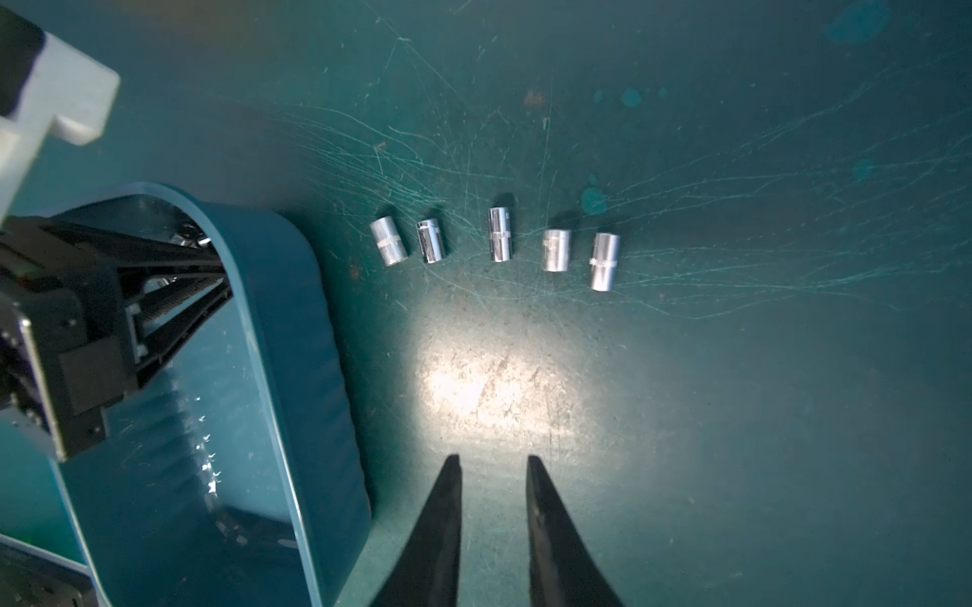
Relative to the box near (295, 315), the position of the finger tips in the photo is lower.
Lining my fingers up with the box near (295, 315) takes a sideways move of 9.6 centimetres to the left.
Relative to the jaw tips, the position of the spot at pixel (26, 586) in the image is lower.
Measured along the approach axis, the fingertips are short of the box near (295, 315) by 8.6 centimetres.
